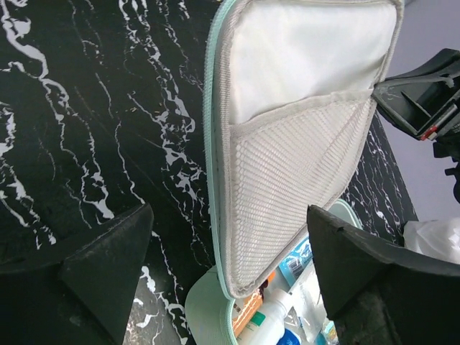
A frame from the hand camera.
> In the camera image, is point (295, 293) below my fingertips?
Yes.
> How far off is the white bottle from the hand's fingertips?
The gap is 21.7 centimeters.
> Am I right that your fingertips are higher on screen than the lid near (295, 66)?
No.
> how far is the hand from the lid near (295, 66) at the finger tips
approx 10.0 centimeters
